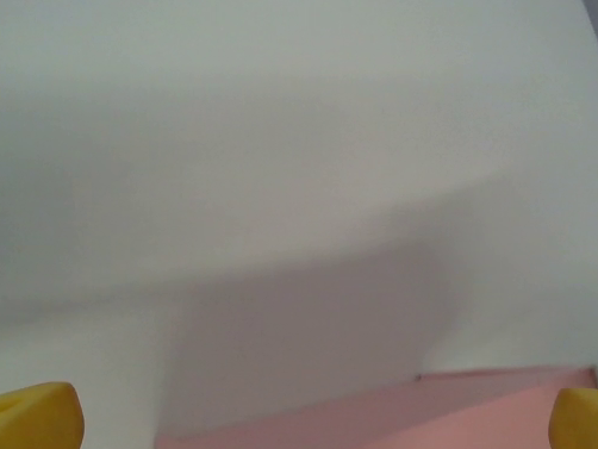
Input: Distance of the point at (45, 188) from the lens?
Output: 7.5 inches.
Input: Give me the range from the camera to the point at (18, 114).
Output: 7.5 inches.
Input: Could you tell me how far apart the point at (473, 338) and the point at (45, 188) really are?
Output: 10.1 inches.
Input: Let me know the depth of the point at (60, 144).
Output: 7.7 inches.
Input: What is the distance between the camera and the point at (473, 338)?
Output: 11.7 inches.
